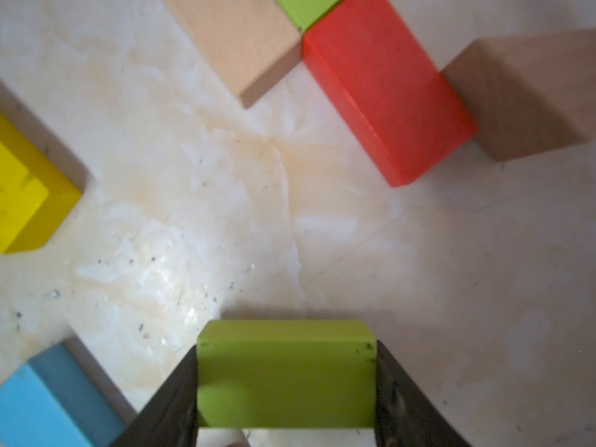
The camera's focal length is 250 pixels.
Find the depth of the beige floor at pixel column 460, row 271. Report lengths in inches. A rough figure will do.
4 inches

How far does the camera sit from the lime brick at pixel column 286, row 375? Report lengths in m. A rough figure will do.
0.08 meters

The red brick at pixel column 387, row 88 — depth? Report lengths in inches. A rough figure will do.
3 inches

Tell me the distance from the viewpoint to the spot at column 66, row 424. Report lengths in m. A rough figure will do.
0.09 meters

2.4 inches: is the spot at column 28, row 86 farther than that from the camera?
yes

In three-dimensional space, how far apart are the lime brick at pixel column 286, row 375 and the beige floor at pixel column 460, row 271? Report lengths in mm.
76 millimeters

